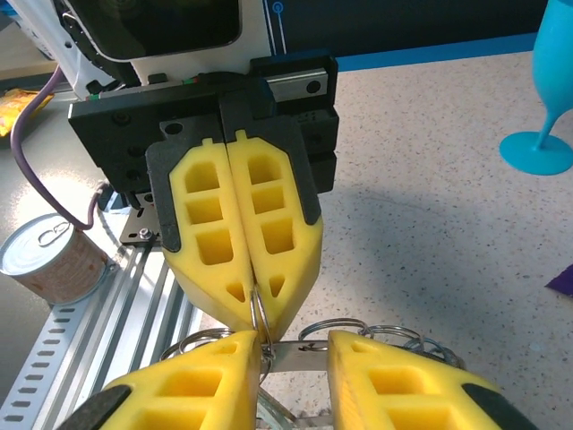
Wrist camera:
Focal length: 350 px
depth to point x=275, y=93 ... 14.3 centimeters.
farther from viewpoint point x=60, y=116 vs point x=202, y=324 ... Point x=60, y=116.
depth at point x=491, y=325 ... 28.7 centimeters.
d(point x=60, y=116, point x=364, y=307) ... 63.8 centimeters.
